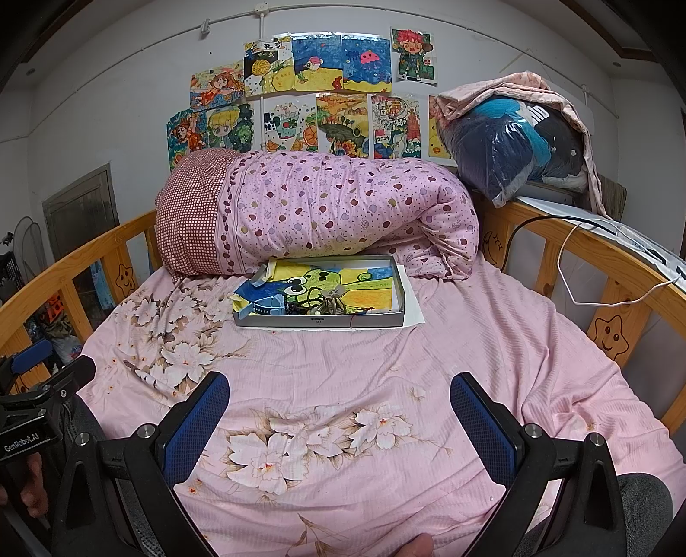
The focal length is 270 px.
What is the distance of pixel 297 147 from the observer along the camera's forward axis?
3.927ft

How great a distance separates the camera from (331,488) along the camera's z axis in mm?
220

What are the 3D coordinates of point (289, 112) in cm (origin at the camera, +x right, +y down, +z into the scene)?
(-25.8, -82.2, 111.1)

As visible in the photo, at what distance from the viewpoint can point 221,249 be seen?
2.111 ft

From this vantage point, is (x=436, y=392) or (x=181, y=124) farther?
(x=181, y=124)

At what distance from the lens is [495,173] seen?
53.1cm

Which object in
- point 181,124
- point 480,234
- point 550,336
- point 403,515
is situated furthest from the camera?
point 181,124

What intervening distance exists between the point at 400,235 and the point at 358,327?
31.4cm

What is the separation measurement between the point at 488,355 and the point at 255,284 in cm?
52.8

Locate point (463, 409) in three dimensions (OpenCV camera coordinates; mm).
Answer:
(48, 51, 88)

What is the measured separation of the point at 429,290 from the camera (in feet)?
1.95

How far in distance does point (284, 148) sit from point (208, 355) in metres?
1.10

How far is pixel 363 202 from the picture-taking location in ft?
2.00

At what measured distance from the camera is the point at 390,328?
1.607 ft

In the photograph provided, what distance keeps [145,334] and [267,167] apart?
1.816 feet

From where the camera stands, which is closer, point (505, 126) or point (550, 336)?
point (550, 336)

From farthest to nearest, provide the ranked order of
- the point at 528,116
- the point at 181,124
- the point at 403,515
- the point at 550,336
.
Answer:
the point at 181,124 → the point at 528,116 → the point at 550,336 → the point at 403,515

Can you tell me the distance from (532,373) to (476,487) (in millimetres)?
215

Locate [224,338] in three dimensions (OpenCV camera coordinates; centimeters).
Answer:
(-23.0, 11.4, 47.2)

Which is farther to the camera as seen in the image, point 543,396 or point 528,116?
point 528,116

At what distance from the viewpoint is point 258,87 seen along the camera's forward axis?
1.02 meters

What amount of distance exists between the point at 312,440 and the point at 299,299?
1.160 feet

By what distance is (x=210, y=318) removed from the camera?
1.750ft
